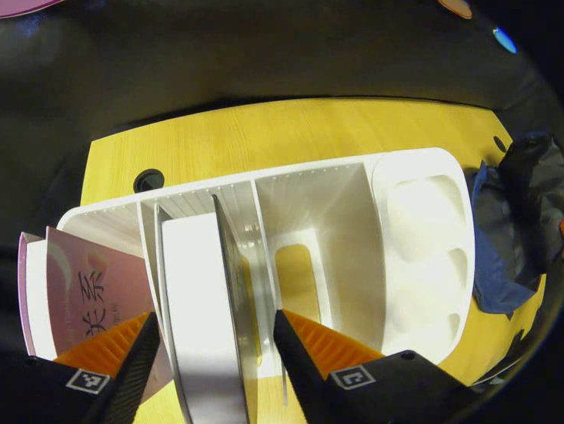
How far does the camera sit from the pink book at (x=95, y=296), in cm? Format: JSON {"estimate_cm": 11.2}
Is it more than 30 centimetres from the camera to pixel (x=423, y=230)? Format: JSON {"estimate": false}
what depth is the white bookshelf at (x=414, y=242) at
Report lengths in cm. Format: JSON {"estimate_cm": 17.3}
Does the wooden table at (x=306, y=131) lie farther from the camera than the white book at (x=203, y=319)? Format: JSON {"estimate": true}
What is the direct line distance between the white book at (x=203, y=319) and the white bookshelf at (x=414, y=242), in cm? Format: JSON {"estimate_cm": 16.2}
